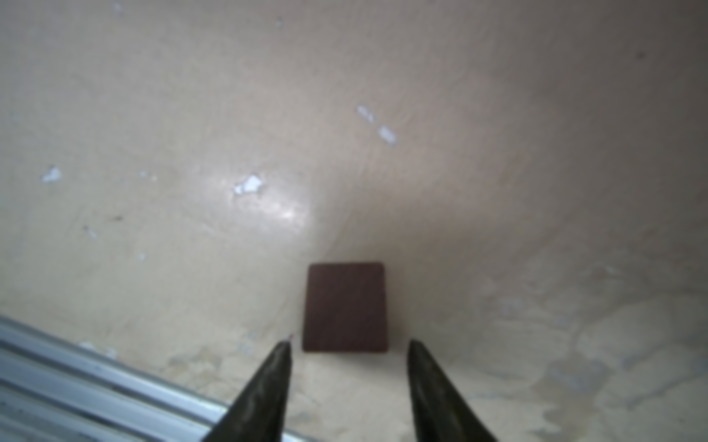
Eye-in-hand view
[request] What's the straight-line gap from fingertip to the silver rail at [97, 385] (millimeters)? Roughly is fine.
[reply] Roughly 148 millimeters.
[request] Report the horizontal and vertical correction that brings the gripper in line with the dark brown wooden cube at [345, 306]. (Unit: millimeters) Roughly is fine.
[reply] Left 1 millimeter, up 21 millimeters.
